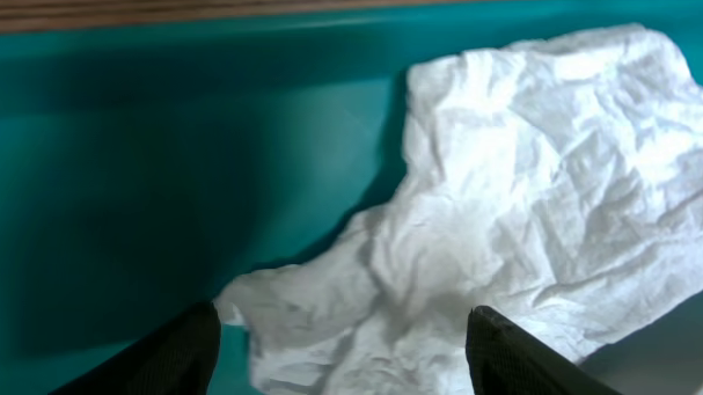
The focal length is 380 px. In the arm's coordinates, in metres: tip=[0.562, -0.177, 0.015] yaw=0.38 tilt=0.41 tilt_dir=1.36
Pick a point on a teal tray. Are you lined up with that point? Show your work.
Teal tray: at (188, 141)
Where the gripper would land: (335, 308)
Offset right in the picture ≈ -0.037 m
Offset up in the picture ≈ 0.044 m
Picture right, in the arm's axes = (cos(yaw), sin(yaw)) = (cos(0.38), sin(0.38)) = (0.929, 0.371)
Picture up, in the arm's axes = (-sin(yaw), cos(yaw)) = (-0.371, 0.929)
Move = offset right × picture right + offset up × picture up = -0.037 × (0.929, 0.371) + 0.044 × (-0.371, 0.929) = (-0.051, 0.027) m
Goal = tip + move = (0.562, -0.177) + (-0.051, 0.027) = (0.511, -0.150) m
Distance to move = √((-0.051)² + 0.027²) = 0.058 m
Lined up (within 0.02 m)? 0.058 ≥ 0.02, so no
